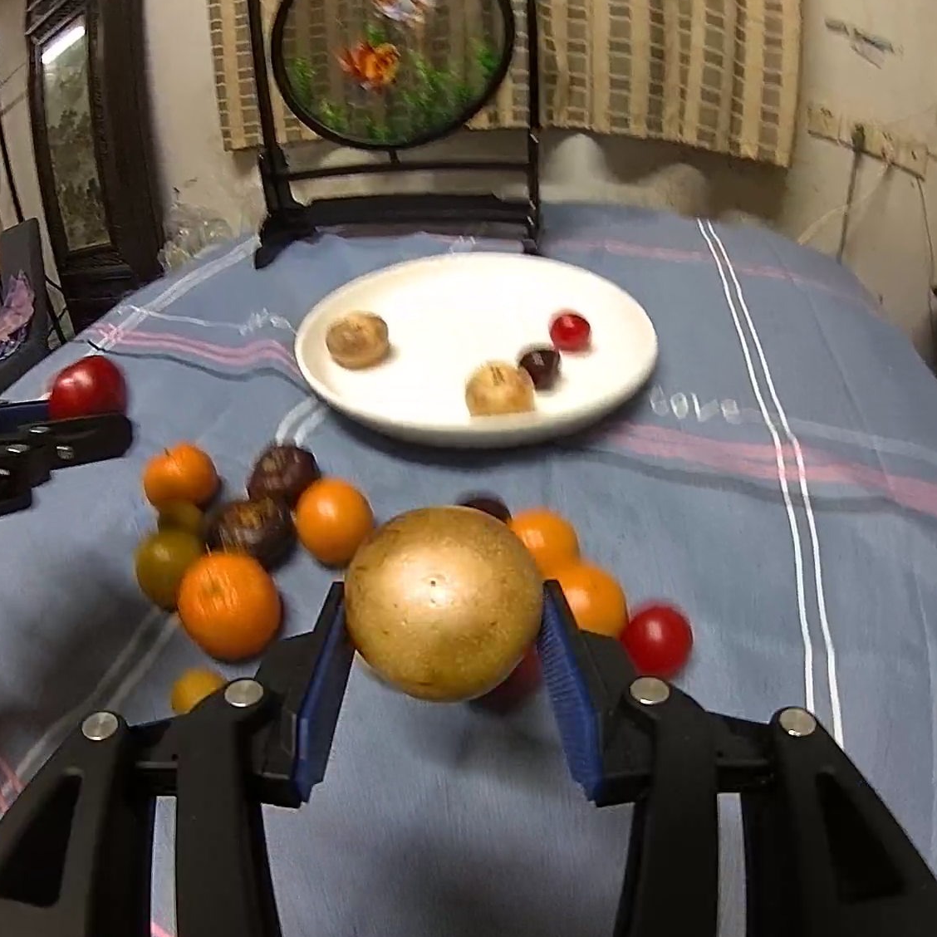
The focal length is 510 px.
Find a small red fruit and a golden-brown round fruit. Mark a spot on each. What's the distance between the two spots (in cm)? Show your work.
Small red fruit: at (656, 637), depth ≈ 17.7 cm
Golden-brown round fruit: at (444, 592), depth ≈ 10.0 cm
Difference across the image ≈ 9.0 cm
Depth difference = 17.7 - 10.0 = 7.7 cm
Distance = √(difference across the image² + depth difference²) = √(9.0² + 7.7²) = 11.8 cm
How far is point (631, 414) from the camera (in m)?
0.31
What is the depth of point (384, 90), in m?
0.48
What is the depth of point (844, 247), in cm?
85.0
